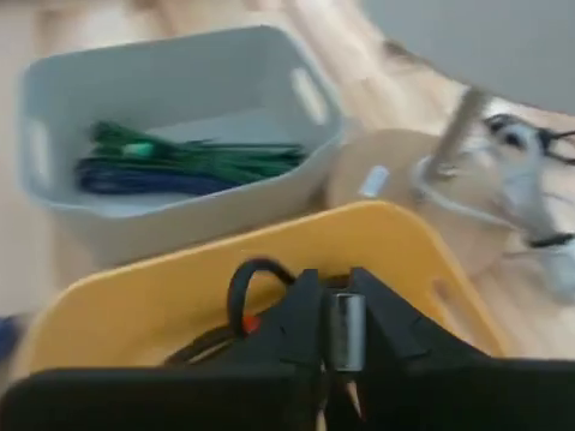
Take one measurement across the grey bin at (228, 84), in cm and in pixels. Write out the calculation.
True span ≈ 19.3 cm
Edges: (20, 170), (342, 122)
Span in the image = √((342 - 20)² + (170 - 122)²) = 326 px
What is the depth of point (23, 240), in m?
0.277
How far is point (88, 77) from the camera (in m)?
0.300
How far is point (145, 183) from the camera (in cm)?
30.1
